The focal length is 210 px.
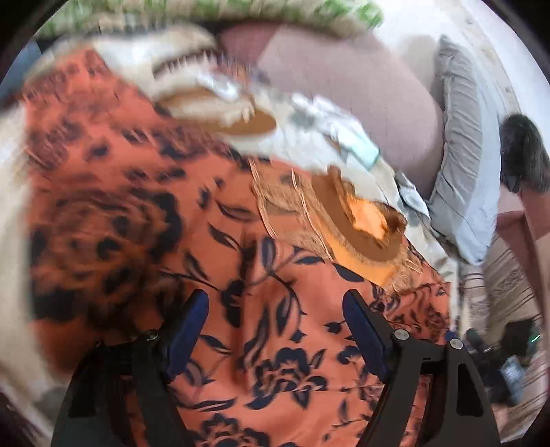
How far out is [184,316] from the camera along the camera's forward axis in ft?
0.264

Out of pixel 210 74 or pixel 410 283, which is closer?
pixel 210 74

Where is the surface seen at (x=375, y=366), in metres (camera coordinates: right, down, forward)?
(0.040, 0.052, 0.065)

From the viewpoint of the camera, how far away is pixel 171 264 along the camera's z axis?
114 mm

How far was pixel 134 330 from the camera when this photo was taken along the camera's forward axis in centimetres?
9.0

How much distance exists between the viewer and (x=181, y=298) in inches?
4.40

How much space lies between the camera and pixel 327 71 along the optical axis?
0.256 metres

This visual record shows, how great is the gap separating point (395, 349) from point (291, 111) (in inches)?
11.74

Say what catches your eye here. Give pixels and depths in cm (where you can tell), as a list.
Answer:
- orange floral garment (275,309): 13.9 cm
- grey pillow (461,144)
- patterned bedspread (309,130): 26.2 cm
- pink cushion (361,89): 27.2 cm

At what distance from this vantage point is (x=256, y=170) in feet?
0.571

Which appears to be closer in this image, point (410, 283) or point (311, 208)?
point (311, 208)

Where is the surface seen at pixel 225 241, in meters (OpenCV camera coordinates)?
(-0.033, 0.004, 0.140)

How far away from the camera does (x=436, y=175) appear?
0.352m

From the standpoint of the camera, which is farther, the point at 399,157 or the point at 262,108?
the point at 399,157

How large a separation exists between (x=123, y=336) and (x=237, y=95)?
269 millimetres

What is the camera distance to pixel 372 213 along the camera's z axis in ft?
0.740

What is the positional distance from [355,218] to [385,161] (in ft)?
0.727

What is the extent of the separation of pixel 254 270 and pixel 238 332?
0.143 ft
